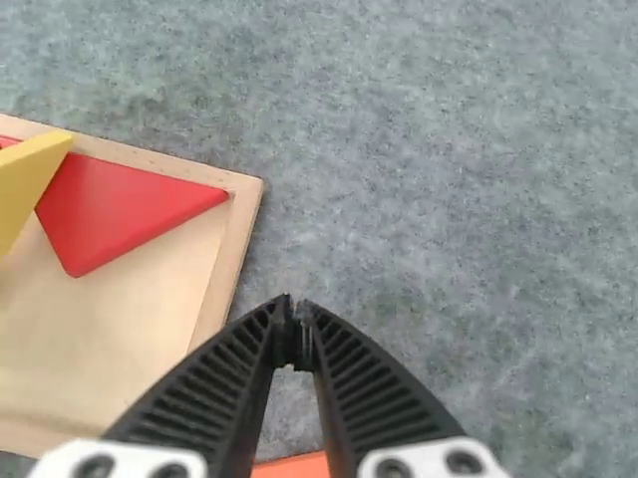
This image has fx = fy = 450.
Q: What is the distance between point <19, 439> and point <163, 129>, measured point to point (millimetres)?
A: 134 millimetres
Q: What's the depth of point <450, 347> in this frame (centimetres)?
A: 19.0 centimetres
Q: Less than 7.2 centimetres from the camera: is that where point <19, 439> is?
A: No
